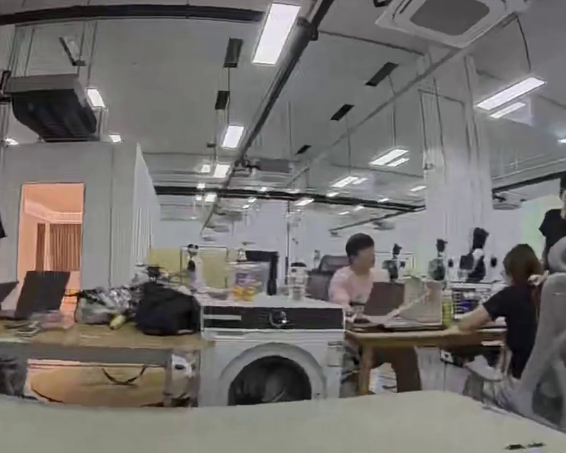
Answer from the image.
**distance camera point (198, 444)**
Approximately 79.8 cm.

**Estimate the camera's range to point (304, 422).**
Depth: 100.2 cm.

**distance camera point (188, 31)**
Somewhere near 645.2 cm.

**Measure the straight-line distance from point (349, 344) to point (430, 419).**
Estimated: 58.0 cm.

**Say how far point (62, 343) is from point (198, 444).**
Looks like 60.1 cm.

**I need to know if point (430, 419) is closer than 58 cm to the camera. Yes or no?**
no

**Which is the closer of the two, point (62, 343) or point (349, 344)?**
That's point (62, 343).

**dist point (188, 31) to point (255, 30)?**
Close to 118.5 cm.

